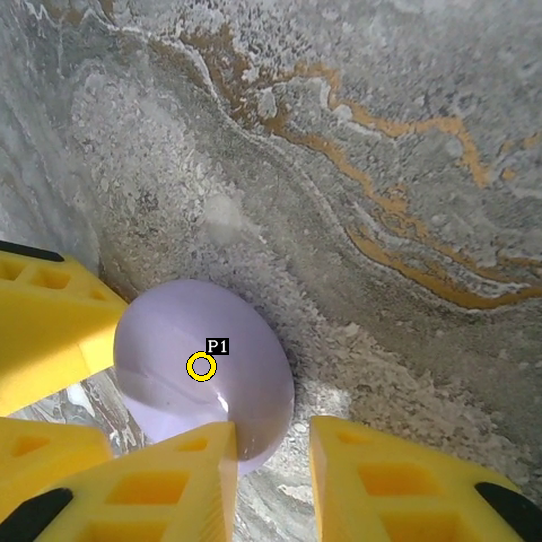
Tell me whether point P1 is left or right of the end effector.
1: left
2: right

1

